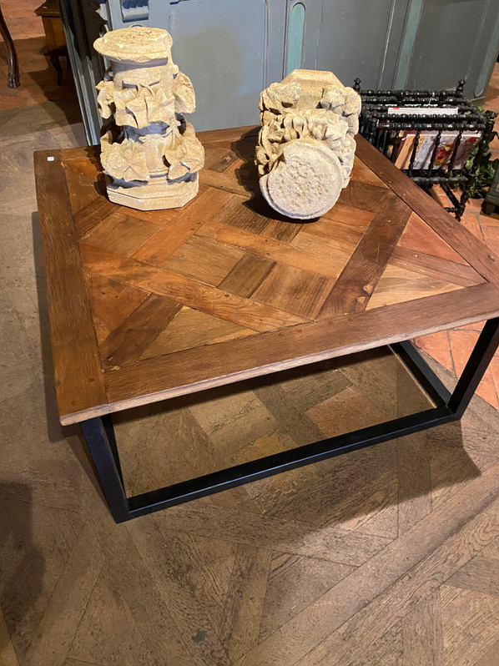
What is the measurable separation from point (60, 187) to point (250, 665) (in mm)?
1535

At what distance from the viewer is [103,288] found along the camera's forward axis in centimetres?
144

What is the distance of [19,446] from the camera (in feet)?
5.68

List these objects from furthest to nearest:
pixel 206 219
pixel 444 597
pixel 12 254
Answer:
pixel 12 254 → pixel 206 219 → pixel 444 597

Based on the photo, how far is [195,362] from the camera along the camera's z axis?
125 cm

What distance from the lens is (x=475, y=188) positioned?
2.87m

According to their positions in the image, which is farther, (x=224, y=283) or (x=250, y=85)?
(x=250, y=85)

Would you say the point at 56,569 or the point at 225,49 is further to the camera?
the point at 225,49

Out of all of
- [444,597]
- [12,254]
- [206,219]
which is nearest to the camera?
[444,597]

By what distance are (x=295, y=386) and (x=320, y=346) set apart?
648mm

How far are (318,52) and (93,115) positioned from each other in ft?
4.01

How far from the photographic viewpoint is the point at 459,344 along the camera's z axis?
6.93 ft

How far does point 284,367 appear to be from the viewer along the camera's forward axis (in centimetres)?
127

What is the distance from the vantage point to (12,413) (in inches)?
71.9

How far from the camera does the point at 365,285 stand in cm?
147

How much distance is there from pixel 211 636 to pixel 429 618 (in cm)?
57

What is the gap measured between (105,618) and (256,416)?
752 mm

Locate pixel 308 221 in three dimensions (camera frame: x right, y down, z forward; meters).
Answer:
(0.19, -0.35, 1.69)

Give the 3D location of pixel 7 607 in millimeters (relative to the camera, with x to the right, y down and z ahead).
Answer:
(-633, 715, 1389)

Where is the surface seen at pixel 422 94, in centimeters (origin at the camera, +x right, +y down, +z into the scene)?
(80, -109, 245)

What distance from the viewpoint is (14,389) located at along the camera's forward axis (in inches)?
74.9

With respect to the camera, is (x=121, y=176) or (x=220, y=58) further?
(x=220, y=58)

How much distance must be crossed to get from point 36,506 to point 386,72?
2.83 meters
